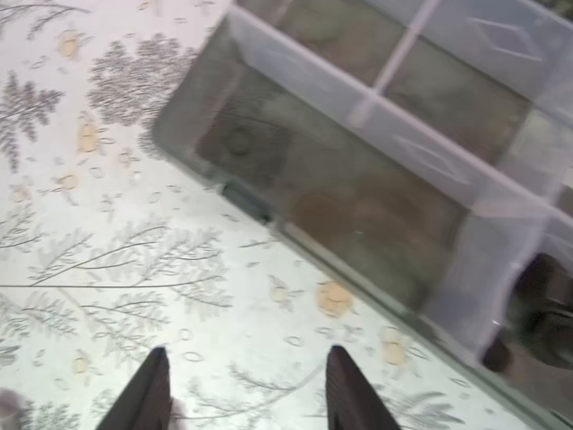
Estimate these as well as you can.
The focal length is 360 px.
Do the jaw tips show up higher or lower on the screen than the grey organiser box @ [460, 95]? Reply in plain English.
The jaw tips are lower in the shot.
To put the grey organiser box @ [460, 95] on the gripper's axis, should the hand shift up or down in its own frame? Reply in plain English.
For pointing at the grey organiser box @ [460, 95], the required vertical shift in the gripper frame is up.
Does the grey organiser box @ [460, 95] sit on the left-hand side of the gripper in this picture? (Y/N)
N
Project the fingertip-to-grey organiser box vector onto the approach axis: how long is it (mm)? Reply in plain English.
The grey organiser box lies ahead of the gripper tips, along the gripper axis, by 131 mm.
